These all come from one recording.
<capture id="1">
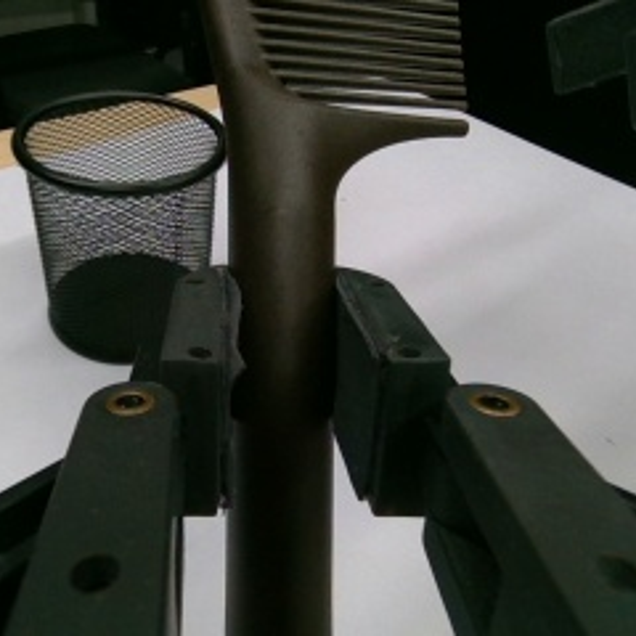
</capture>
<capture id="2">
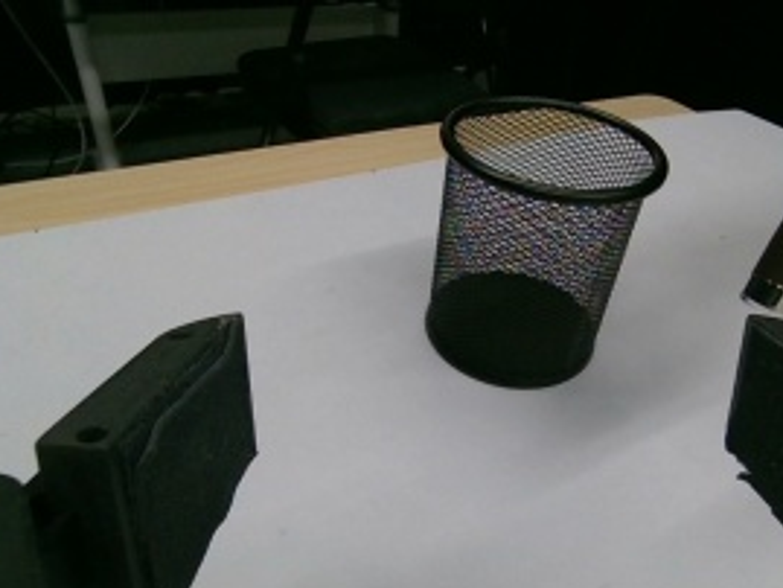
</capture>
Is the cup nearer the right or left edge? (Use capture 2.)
right
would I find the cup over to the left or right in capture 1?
left
